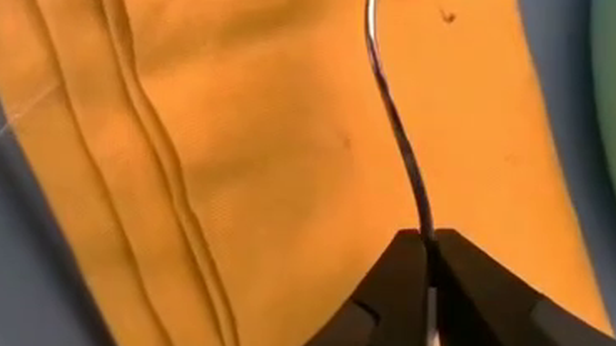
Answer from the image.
TCP delta to the fork located at column 378, row 66	0.9 centimetres left, 3.1 centimetres up and 3.1 centimetres forward
